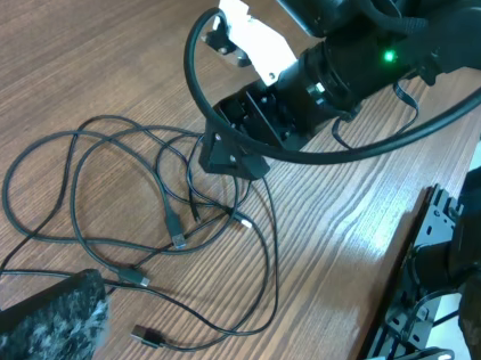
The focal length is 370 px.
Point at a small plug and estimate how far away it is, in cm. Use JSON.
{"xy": [144, 335], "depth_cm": 36.1}
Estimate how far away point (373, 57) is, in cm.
24.4
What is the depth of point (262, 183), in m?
0.482
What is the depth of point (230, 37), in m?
0.303
